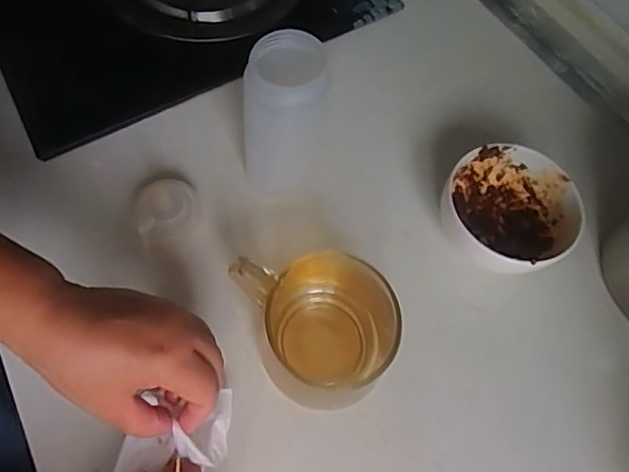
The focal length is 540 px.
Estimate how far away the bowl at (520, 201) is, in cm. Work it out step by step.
Endpoints: (440, 208), (583, 208)
Actual size ≈ 11.9 cm
Apparent size = 583 - 440 = 143 px
Depth = focal length × actual size / apparent size = 540 × 11.9 / 143 = 44.9 cm
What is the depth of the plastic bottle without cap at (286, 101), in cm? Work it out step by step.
Endpoints: (296, 29), (262, 193)
Actual size ≈ 12.9 cm
Apparent size = √((296 - 262)² + (193 - 29)²) = 167 px
Depth = focal length × actual size / apparent size = 540 × 12.9 / 167 = 41.7 cm
